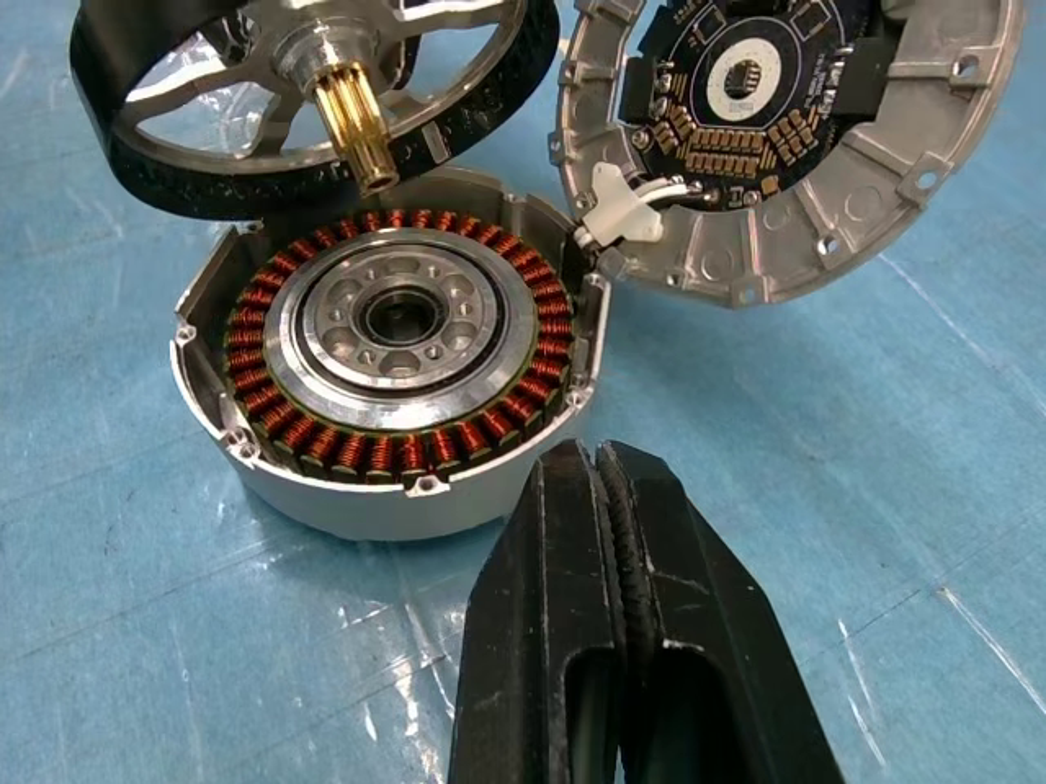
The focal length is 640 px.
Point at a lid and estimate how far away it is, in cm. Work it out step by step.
Pixel: (746, 159)
Edges: (551, 153), (968, 153)
Span in the image = 968 - 551 = 417 px
Actual span ≈ 8.3 cm
Distance = focal length × actual span / span in the image = 640 × 8.3 / 417 = 12.7 cm
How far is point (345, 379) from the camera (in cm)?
13.2
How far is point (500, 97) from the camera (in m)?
0.138
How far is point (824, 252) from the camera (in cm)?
11.5
